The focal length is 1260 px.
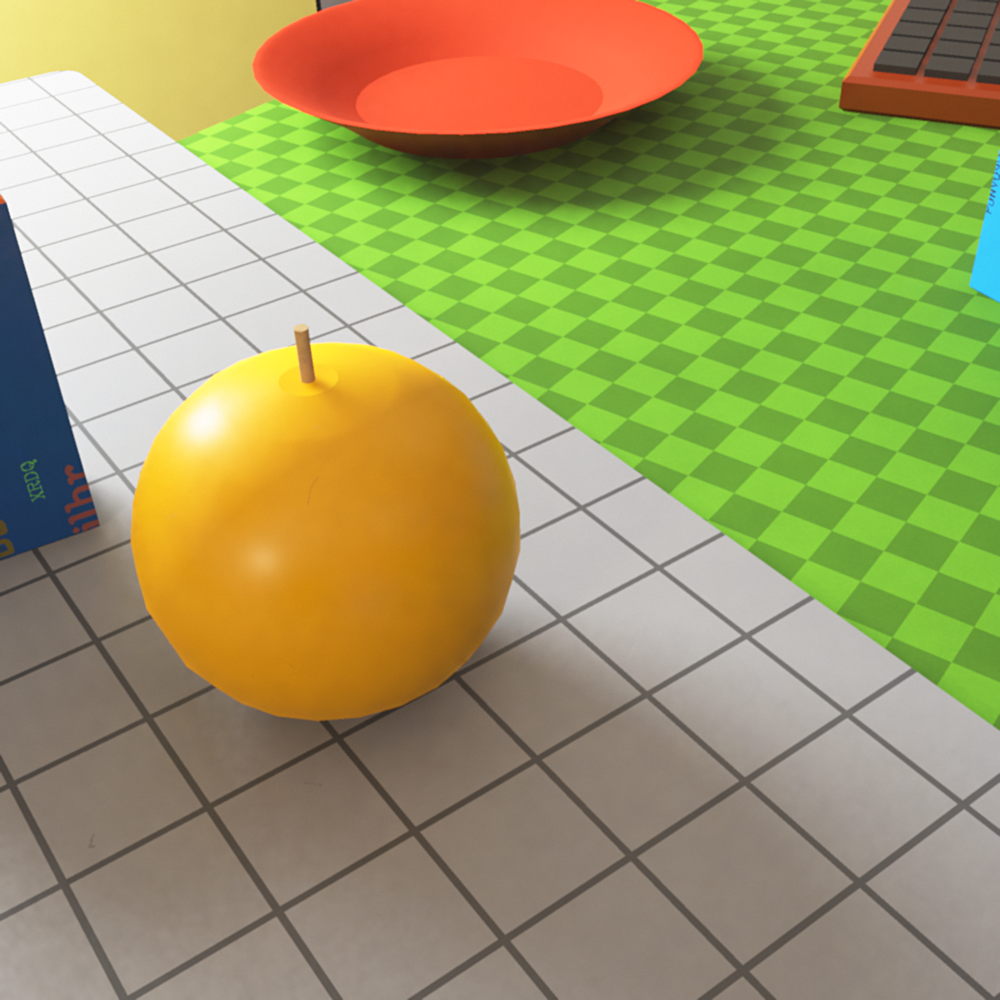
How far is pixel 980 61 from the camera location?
0.488 meters

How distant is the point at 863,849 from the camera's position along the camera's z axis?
215mm

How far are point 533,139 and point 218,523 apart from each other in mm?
279

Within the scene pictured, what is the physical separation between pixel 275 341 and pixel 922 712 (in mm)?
204

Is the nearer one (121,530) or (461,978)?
(461,978)

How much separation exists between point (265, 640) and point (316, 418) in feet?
0.123

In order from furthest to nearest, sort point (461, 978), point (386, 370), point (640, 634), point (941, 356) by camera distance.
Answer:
point (941, 356)
point (640, 634)
point (386, 370)
point (461, 978)

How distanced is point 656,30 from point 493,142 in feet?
0.390

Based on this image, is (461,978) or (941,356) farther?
(941,356)

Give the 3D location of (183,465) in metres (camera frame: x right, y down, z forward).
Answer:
(-0.053, -0.006, 0.210)

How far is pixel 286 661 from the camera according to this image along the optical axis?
0.207m

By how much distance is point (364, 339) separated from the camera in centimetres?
35.6

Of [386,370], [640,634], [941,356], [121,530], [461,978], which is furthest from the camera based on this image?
[941,356]

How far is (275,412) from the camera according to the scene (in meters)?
0.209

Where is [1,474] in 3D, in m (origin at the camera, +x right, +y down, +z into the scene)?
(-0.108, -0.005, 0.271)

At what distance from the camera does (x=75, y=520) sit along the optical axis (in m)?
0.286

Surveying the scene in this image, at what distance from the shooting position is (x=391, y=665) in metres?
0.212

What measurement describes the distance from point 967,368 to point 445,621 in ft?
0.636

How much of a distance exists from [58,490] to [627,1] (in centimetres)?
36.1

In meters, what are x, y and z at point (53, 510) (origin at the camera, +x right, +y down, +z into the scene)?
(-0.100, 0.002, 0.282)

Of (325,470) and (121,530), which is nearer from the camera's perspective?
(325,470)

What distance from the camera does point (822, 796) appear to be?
0.224 m

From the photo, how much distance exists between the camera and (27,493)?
276mm
